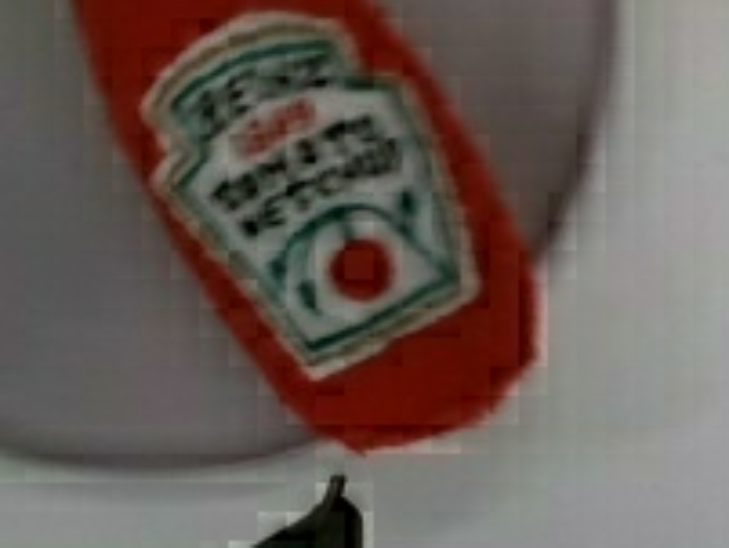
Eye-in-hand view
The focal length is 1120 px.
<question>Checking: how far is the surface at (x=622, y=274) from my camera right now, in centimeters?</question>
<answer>Approx. 28.1 cm</answer>
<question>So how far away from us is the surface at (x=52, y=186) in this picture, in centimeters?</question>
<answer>Approx. 28.4 cm</answer>
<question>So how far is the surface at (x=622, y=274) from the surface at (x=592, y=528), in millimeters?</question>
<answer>Approx. 64 mm</answer>
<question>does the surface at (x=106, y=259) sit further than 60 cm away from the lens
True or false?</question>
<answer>False</answer>
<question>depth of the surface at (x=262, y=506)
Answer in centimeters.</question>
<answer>Approx. 27.5 cm</answer>
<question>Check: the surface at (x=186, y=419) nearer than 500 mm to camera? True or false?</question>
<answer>True</answer>
